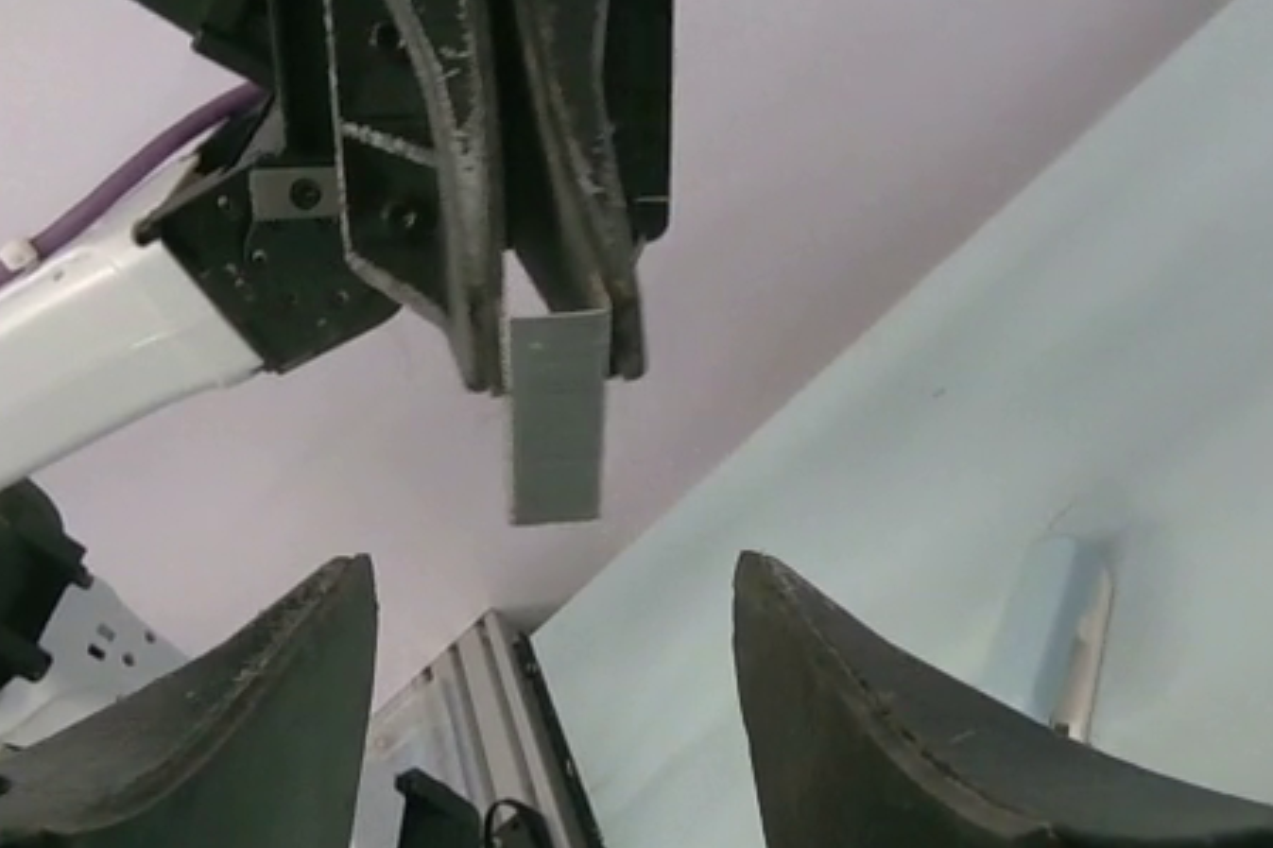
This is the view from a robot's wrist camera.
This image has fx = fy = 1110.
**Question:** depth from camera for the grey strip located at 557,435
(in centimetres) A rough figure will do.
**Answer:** 15 cm

